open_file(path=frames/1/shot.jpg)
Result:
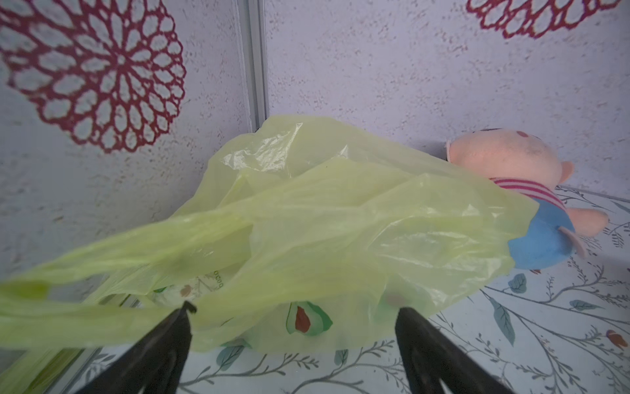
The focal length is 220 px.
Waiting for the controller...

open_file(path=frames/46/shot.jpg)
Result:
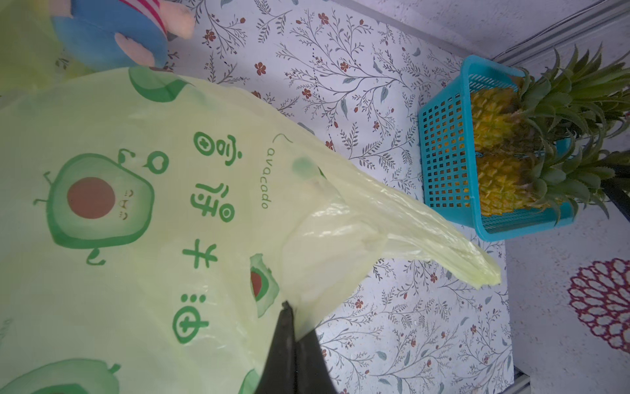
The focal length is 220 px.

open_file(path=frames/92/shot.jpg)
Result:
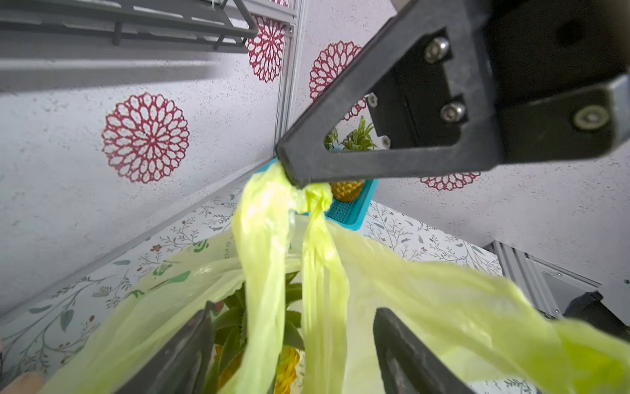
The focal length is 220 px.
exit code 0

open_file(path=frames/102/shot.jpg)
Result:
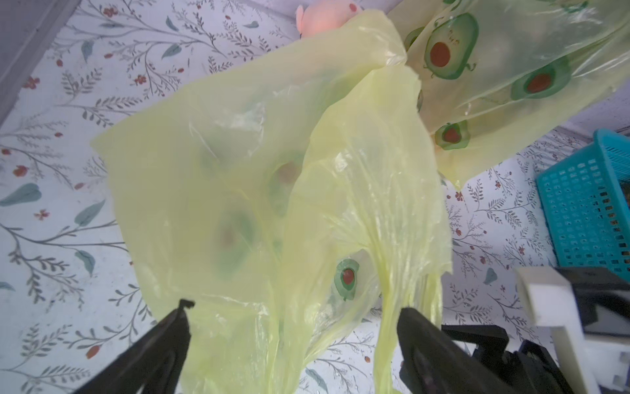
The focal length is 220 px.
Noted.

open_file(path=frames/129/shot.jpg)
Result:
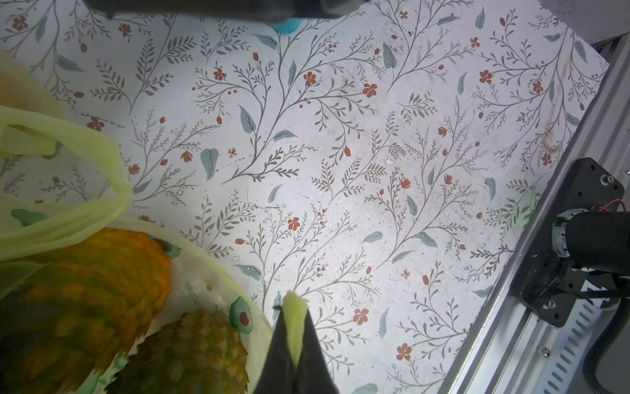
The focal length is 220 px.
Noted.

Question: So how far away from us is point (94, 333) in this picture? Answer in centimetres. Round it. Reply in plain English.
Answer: About 12 centimetres.

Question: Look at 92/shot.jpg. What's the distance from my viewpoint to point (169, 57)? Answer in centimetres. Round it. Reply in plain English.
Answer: About 40 centimetres from the camera.

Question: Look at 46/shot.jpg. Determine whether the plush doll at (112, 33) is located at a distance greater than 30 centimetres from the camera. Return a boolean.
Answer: false

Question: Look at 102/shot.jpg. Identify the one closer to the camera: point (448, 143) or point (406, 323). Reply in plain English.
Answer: Looks like point (406, 323).

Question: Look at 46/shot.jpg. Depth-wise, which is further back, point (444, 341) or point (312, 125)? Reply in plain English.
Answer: I'd go with point (444, 341).

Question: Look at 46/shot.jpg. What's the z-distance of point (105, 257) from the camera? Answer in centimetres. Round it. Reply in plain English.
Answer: Looks like 18 centimetres.

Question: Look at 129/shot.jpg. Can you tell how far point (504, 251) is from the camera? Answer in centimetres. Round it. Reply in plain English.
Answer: I'd say 27 centimetres.

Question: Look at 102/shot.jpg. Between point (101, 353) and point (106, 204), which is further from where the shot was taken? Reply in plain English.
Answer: Point (106, 204) lies farther out.

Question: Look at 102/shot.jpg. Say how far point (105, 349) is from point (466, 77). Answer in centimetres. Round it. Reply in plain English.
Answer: I'd say 46 centimetres.

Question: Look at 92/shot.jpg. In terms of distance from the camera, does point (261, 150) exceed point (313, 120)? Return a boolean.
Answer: true

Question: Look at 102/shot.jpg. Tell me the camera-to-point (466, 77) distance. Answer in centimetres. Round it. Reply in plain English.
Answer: 25 centimetres.

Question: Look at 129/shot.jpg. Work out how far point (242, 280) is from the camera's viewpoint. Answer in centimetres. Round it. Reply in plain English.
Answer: 23 centimetres or so.

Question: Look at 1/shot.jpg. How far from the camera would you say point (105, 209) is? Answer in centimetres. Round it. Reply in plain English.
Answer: Maybe 25 centimetres.

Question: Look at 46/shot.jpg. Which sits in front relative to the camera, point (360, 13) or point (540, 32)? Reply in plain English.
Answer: It looks like point (360, 13) is nearer.

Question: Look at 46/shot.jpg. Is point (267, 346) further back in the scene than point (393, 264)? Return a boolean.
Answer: false

